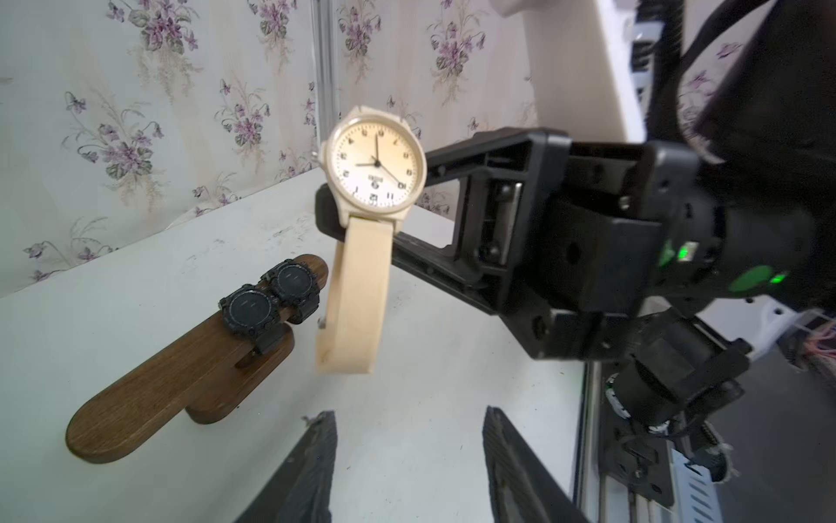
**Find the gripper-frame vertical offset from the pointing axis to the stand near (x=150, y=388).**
down: 113 mm

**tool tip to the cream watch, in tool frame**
left: 12 mm, up: 71 mm, forward: 33 mm

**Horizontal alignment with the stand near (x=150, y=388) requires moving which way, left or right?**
left

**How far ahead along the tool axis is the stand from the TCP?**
109 mm

